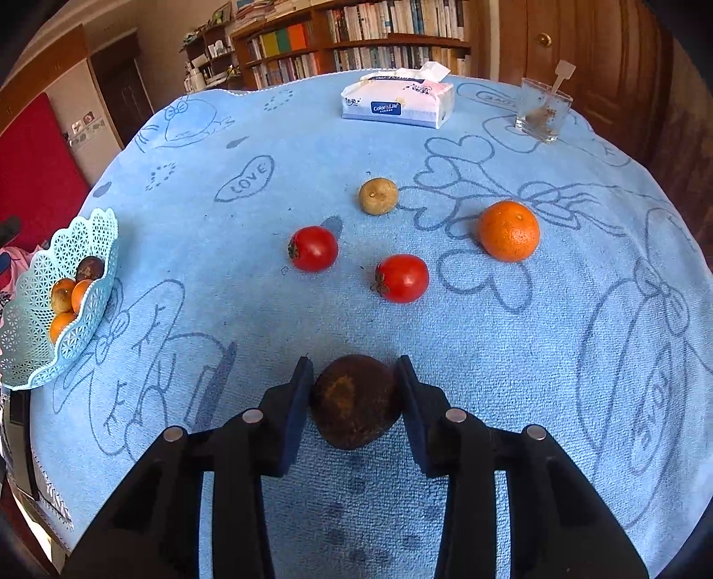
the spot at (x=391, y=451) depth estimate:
10.3cm.
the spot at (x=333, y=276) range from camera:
16.3cm.
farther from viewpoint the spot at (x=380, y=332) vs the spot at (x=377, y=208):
The spot at (x=377, y=208).
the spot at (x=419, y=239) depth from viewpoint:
17.2cm.
